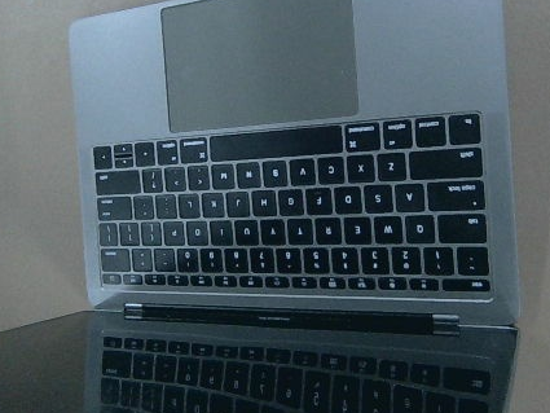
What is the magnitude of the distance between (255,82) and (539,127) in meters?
0.18

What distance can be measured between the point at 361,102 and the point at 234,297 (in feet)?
0.50

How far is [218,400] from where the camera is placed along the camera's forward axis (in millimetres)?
301

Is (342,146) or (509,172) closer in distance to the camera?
(509,172)

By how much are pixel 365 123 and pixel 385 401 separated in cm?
16.3

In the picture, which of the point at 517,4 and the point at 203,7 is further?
the point at 203,7

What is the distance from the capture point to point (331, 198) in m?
0.37

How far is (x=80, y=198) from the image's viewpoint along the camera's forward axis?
46.8 centimetres

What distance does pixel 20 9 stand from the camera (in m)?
0.50

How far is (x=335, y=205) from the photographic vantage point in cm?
37.0

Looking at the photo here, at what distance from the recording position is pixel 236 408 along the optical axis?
0.29 m

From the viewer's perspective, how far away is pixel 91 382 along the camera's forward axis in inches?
12.95

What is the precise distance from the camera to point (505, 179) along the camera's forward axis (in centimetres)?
32.6

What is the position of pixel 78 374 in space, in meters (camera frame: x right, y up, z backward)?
(-0.107, -0.092, -0.341)

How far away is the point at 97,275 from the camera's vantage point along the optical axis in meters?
0.45

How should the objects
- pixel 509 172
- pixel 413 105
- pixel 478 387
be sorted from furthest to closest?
pixel 413 105, pixel 509 172, pixel 478 387

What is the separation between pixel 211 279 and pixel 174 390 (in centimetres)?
10.3

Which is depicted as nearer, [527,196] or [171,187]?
[527,196]

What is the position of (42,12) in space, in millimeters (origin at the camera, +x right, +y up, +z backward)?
(-188, 157, -488)

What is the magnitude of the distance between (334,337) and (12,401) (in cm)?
16.9

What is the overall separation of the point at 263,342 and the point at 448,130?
16.6 centimetres

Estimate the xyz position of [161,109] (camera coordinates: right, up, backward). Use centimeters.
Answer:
(-8.1, 6.9, -42.9)

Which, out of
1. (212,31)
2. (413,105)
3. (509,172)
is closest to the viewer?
(509,172)
